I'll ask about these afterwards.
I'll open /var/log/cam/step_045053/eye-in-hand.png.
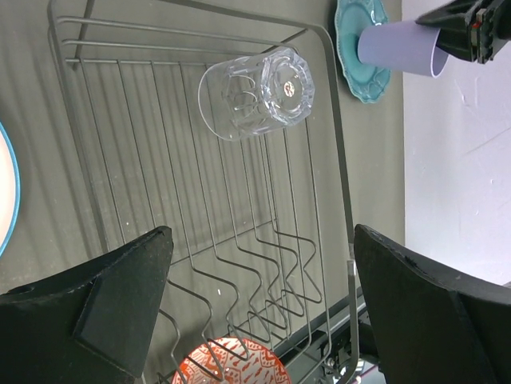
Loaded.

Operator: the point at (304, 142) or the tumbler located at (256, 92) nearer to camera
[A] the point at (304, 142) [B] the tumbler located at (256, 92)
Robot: [B]
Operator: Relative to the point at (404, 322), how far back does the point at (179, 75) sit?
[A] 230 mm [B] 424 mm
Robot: [A]
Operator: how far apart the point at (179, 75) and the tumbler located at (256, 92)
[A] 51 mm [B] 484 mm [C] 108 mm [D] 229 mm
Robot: [C]
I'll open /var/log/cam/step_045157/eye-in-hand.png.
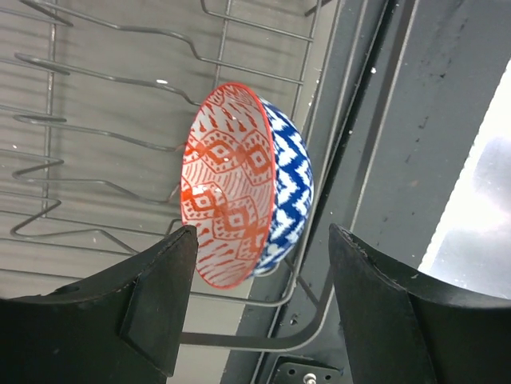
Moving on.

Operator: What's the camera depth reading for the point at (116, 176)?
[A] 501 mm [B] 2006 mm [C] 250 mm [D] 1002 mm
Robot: [C]
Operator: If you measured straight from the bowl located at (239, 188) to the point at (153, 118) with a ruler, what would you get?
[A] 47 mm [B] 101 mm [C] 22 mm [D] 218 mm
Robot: [B]
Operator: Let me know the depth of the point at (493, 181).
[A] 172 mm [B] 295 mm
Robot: [B]
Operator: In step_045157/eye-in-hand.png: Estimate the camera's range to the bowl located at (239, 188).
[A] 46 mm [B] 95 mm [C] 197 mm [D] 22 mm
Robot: [C]
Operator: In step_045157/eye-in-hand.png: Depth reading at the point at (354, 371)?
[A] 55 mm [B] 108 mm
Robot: [B]
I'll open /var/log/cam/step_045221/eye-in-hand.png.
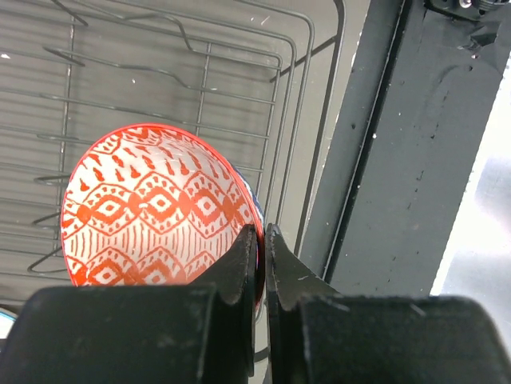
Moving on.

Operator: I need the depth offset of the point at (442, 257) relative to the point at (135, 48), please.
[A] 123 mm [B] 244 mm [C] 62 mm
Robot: [C]
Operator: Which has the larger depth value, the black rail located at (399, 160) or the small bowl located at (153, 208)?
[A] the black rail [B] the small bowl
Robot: [A]
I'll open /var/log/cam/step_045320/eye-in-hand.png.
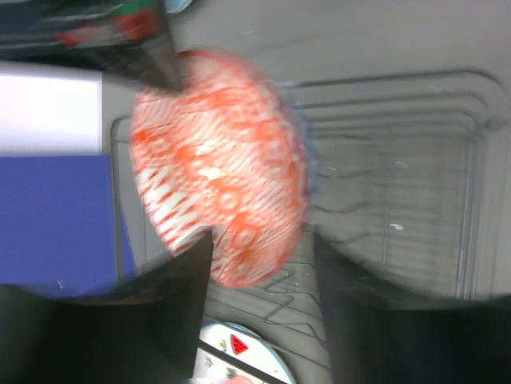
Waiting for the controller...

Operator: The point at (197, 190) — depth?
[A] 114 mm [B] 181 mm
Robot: [B]
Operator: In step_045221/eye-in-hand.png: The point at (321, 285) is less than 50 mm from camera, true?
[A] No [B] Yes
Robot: [A]
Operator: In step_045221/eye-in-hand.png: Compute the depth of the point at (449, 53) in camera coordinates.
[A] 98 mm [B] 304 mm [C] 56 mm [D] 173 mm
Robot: [B]
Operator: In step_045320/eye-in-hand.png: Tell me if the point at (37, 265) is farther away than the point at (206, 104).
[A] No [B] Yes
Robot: [B]
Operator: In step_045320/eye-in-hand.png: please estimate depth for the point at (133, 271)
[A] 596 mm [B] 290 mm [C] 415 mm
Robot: [A]
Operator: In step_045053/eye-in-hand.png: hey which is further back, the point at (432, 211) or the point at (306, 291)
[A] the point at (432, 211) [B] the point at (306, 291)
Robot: [A]
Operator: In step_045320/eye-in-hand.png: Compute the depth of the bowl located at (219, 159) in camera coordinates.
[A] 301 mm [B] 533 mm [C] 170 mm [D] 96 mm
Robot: [C]
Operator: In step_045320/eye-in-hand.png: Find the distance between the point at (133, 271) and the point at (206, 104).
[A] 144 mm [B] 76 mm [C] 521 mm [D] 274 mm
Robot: [C]
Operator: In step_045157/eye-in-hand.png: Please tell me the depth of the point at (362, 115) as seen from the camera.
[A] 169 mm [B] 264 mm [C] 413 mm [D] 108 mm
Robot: [B]
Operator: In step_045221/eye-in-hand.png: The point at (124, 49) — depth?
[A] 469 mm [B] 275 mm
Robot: [B]
